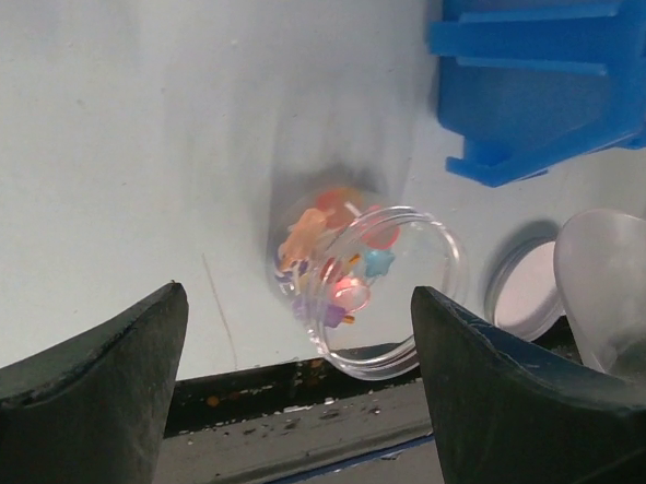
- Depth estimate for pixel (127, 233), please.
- 209 millimeters, roughly.
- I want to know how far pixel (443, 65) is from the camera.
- The depth is 250 millimeters.
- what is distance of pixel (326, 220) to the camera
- About 241 millimeters from the camera.
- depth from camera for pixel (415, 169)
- Maybe 274 millimeters.
